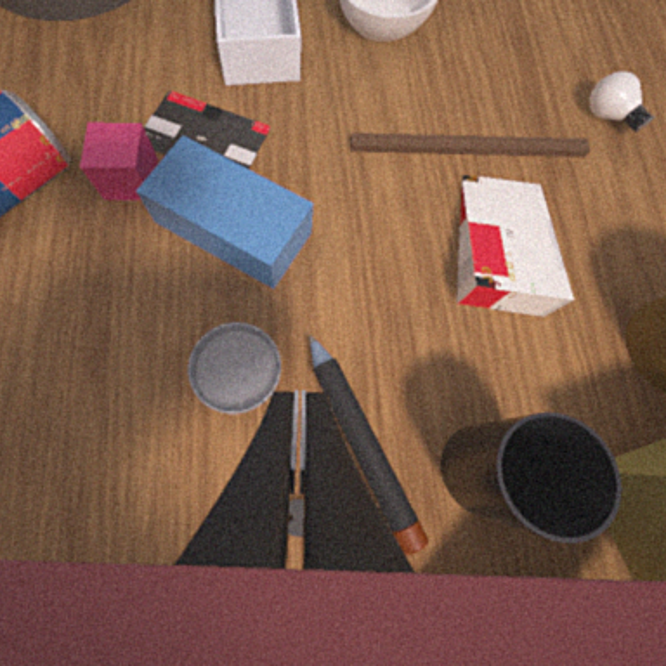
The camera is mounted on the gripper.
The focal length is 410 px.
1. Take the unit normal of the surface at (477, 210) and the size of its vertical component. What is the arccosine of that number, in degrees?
16
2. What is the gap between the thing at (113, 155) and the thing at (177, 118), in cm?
0.6
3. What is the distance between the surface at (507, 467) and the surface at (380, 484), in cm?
7.8
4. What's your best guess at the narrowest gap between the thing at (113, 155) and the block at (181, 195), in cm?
1.1
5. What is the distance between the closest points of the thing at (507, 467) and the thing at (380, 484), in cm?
2.4
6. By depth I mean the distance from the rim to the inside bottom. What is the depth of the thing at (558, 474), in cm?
6.7
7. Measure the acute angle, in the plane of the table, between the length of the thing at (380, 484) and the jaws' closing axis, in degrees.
63
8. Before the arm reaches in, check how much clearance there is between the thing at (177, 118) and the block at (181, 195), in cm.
0.4
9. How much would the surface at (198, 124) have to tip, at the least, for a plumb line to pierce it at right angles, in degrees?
0
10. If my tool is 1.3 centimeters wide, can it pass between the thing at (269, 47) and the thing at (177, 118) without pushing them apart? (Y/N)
Y
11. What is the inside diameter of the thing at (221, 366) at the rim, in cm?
5.2
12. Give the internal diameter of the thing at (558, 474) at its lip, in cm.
4.8
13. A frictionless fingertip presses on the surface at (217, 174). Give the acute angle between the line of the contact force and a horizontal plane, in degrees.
90
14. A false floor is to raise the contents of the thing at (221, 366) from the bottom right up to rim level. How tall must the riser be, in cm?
0.8
